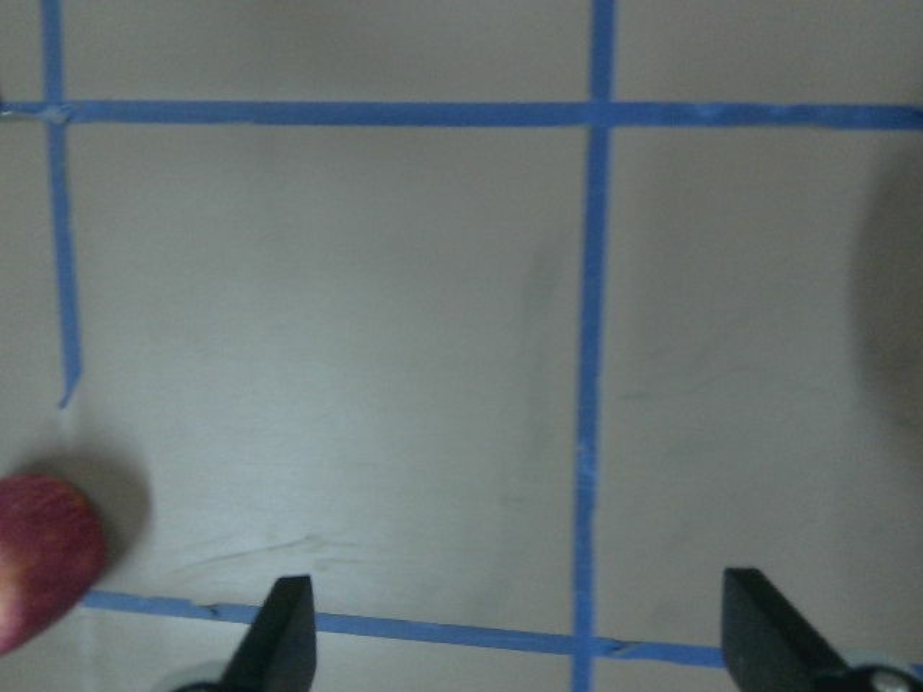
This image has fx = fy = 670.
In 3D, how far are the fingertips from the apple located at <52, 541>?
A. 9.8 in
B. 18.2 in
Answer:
A
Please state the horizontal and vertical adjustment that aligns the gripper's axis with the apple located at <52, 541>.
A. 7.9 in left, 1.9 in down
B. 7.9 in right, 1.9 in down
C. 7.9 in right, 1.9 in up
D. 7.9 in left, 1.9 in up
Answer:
A
